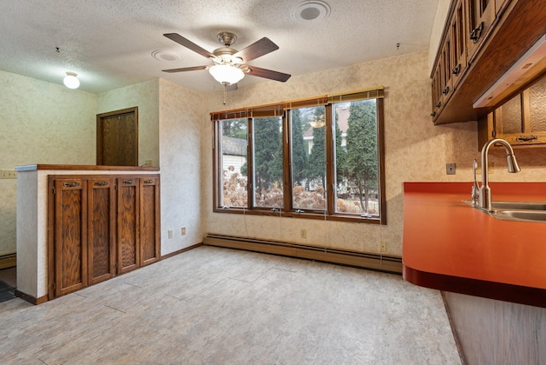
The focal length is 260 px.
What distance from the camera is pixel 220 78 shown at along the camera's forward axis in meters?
2.33

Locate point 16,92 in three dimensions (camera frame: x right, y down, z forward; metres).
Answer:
(-3.38, -1.19, 3.40)

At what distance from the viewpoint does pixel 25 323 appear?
6.67 ft

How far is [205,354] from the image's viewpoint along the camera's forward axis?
1.67 meters

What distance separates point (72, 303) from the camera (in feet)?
7.70

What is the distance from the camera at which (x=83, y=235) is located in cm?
270

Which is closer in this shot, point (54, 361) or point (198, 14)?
point (54, 361)

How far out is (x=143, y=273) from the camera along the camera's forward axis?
307 cm

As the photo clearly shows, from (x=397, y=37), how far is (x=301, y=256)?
2.74m

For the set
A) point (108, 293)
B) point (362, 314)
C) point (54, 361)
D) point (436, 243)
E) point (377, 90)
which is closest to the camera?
point (436, 243)

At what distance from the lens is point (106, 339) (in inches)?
71.8

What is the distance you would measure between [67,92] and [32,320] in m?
3.30

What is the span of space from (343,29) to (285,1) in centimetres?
68

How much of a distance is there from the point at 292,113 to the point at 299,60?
0.72m

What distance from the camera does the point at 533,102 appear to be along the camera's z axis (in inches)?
80.0

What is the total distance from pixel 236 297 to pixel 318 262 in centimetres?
131

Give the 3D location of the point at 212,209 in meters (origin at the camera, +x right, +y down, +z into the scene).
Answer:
(-0.98, 0.44, 4.19)

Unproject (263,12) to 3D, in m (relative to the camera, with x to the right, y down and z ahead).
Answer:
(-0.08, -1.42, 2.15)

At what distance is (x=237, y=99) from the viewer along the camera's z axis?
3930mm

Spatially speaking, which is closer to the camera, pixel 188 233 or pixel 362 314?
pixel 362 314

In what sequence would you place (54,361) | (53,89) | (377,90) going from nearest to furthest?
(54,361), (377,90), (53,89)

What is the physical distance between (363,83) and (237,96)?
1.83 meters
